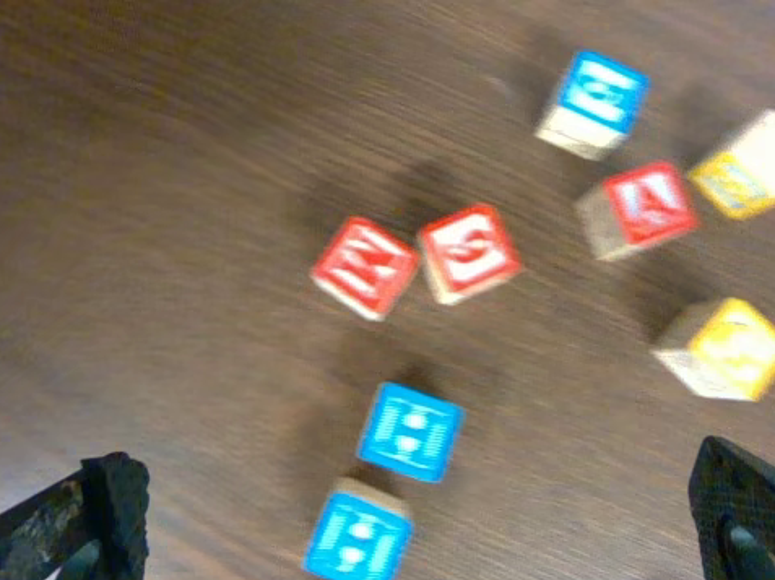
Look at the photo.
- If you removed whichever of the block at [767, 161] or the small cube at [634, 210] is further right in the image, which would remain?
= the small cube
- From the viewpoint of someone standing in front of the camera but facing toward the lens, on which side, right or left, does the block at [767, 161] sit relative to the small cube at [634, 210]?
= left
